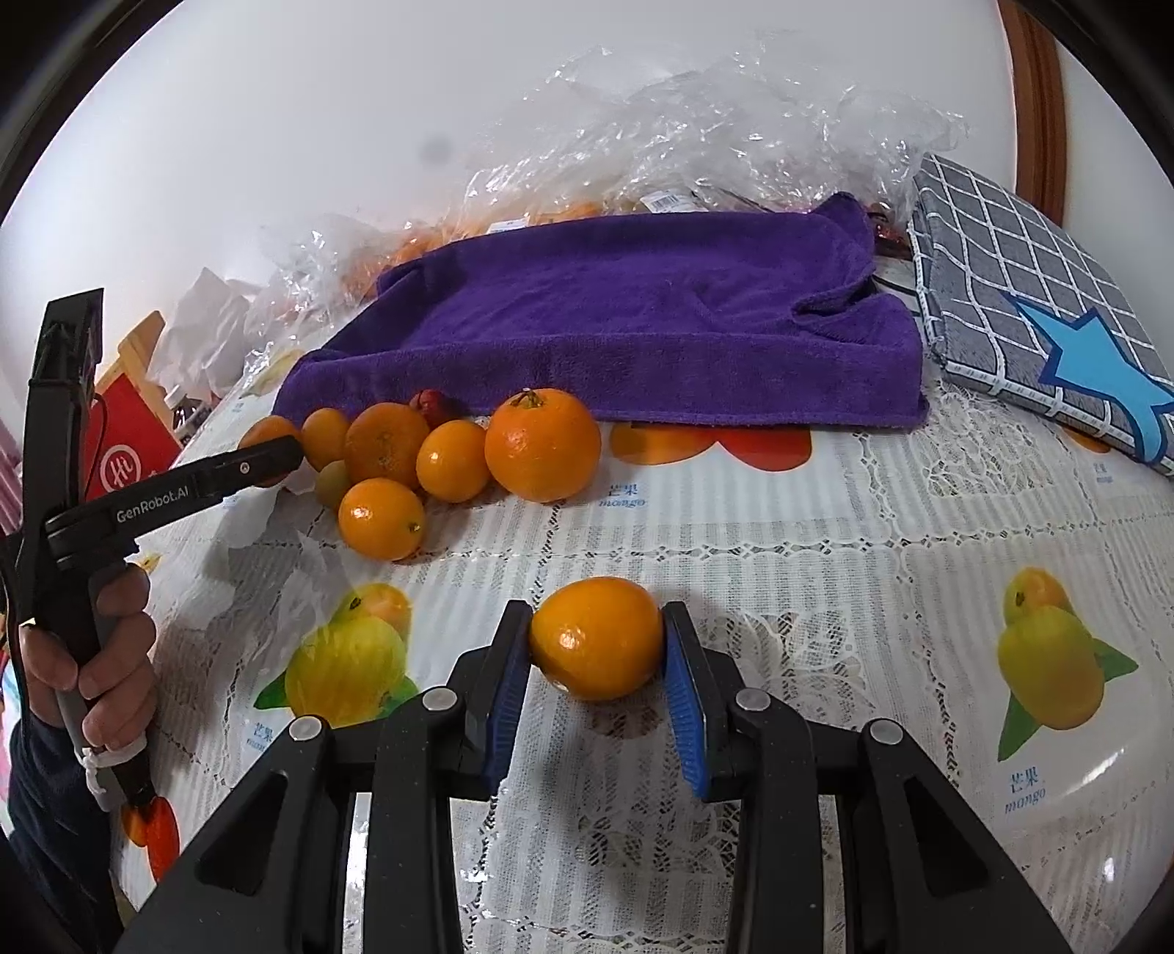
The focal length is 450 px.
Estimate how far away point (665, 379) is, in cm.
17.4
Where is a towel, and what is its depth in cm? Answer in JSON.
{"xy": [727, 319], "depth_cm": 22.1}
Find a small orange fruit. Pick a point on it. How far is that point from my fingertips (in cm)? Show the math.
Where the fingertips would meet: at (599, 623), depth ≈ 12.9 cm
Small orange fruit: at (544, 442), depth ≈ 15.2 cm
Ahead = object depth - fingertip depth = 15.2 - 12.9 = 2.3 cm
Right of the fingertips ≈ -1.8 cm
Down from the fingertips ≈ -5.6 cm
Distance = sqrt(ahead^2 + right^2 + down^2) = sqrt(2.3^2 + (-1.8)^2 + (-5.6)^2) = 6.3 cm
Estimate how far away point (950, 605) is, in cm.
11.0
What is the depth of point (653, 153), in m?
0.335
